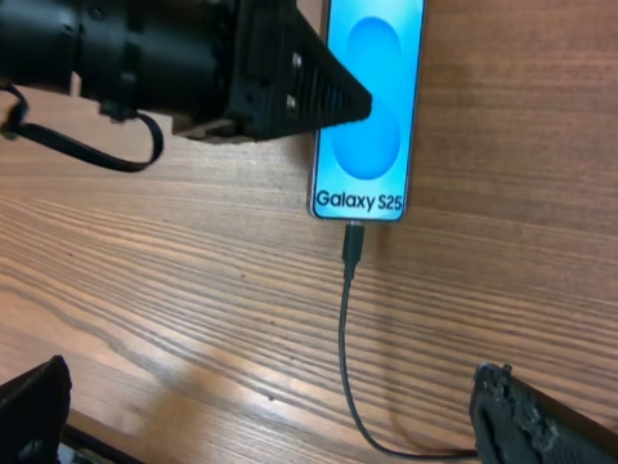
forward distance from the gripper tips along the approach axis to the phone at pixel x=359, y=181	0.174 m
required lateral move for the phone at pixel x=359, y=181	right
